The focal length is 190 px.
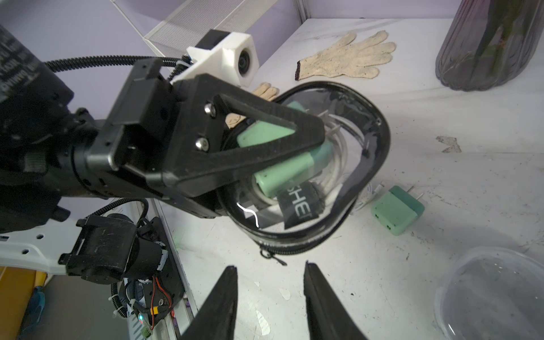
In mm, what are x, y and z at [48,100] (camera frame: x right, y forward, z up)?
(-128, 111, 35)

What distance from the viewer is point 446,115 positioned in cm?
29.8

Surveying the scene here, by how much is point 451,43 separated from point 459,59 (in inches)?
0.99

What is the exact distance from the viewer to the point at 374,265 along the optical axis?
9.53 inches

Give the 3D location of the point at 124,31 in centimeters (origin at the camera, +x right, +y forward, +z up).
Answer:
(-32.1, 42.5, 28.1)

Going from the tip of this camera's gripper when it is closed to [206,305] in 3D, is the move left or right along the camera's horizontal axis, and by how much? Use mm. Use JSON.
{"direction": "left", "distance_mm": 23}

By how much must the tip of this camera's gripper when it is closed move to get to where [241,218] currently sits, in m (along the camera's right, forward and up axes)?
(-0.015, 0.010, 0.024)

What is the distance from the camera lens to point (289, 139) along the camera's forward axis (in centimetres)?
9.9

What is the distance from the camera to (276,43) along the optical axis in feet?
2.18

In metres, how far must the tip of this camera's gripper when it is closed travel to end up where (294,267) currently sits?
0.21

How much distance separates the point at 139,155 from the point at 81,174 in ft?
0.21

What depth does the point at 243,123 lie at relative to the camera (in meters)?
0.12

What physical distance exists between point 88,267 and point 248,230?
1.020 feet

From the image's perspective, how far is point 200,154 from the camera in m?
0.09

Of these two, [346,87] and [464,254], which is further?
[464,254]

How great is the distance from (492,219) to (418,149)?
0.11m

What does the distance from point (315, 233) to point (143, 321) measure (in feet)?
1.26

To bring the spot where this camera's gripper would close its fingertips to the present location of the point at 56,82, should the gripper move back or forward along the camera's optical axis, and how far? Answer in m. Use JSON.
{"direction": "forward", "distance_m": 0.021}

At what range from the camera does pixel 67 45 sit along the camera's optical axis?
38.5 cm

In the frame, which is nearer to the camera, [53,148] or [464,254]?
[53,148]

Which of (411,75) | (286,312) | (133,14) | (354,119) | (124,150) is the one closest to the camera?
(124,150)

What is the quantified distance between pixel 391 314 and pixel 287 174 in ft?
0.75

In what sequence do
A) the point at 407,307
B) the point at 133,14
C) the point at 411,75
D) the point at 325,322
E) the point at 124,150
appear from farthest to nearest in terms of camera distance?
the point at 133,14 > the point at 411,75 > the point at 407,307 > the point at 124,150 > the point at 325,322

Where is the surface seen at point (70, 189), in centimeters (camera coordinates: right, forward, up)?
(-13.5, 12.9, -1.5)

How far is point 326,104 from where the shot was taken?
116 mm

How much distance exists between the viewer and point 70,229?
0.27 m

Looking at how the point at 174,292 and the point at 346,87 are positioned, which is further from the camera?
the point at 174,292
